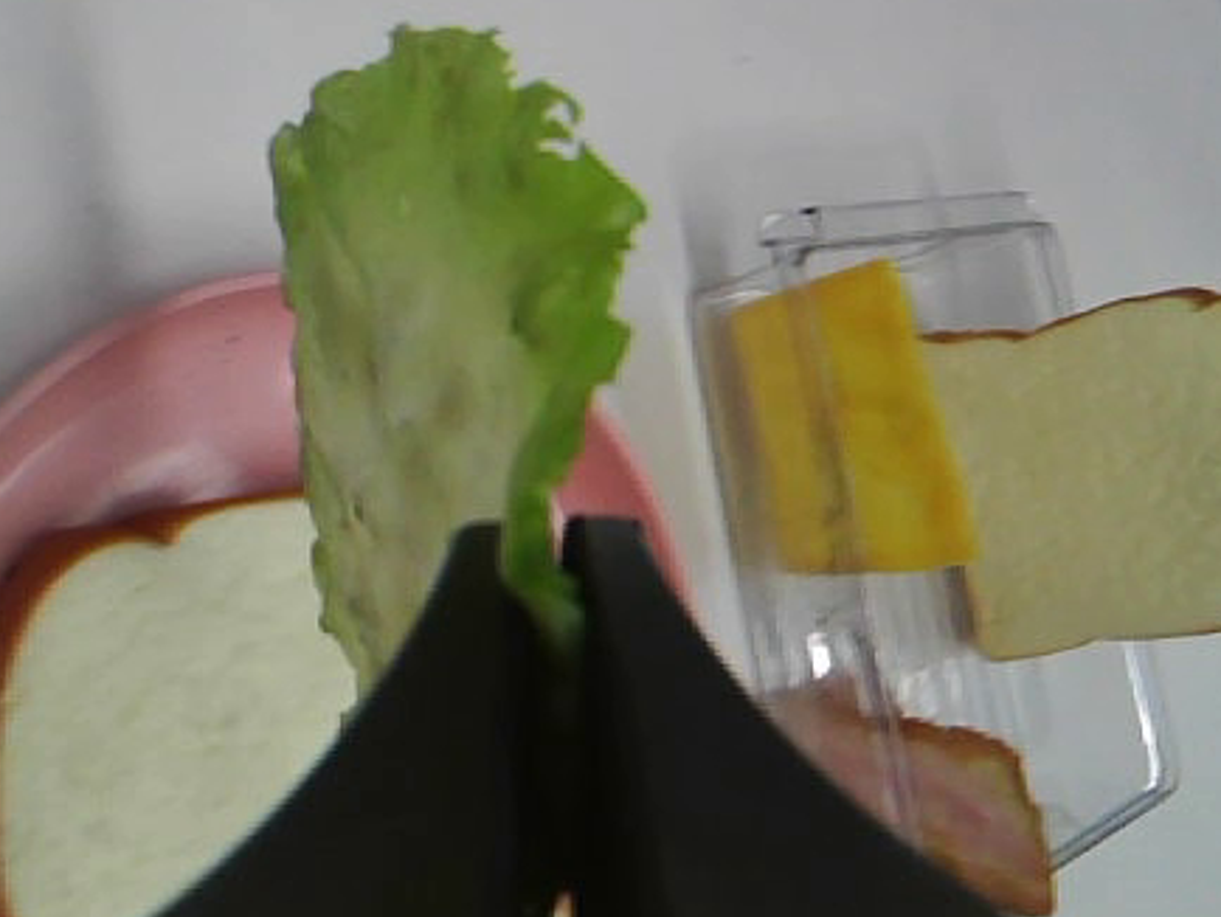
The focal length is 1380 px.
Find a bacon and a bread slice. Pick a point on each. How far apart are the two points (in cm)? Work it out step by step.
Bacon: pixel (980, 825), depth ≈ 34.3 cm
Bread slice: pixel (1180, 457), depth ≈ 42.5 cm
Offset in the image plane ≈ 11.7 cm
Depth offset = 42.5 - 34.3 = 8.2 cm
Total distance = sqrt(offset in the image plane^2 + depth offset^2) = sqrt(11.7^2 + 8.2^2) = 14.3 cm
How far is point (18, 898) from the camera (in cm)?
25.8
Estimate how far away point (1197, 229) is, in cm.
63.7
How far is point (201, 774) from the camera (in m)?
0.280
